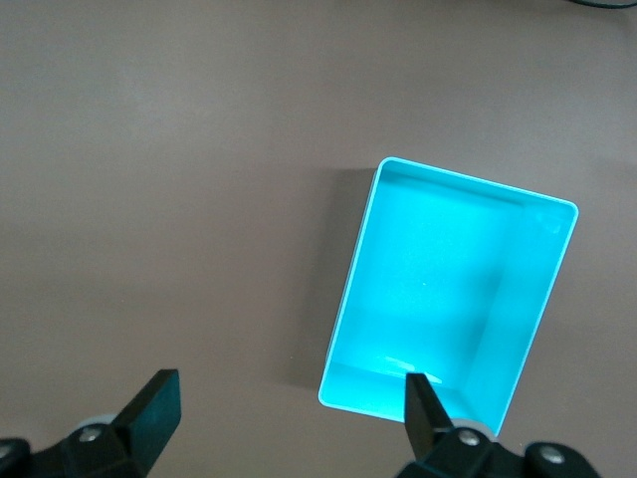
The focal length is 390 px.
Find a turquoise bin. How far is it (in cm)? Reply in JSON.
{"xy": [459, 253], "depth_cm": 55.8}
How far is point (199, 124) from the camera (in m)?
0.530
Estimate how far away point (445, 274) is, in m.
0.564
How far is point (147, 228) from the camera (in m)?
0.555
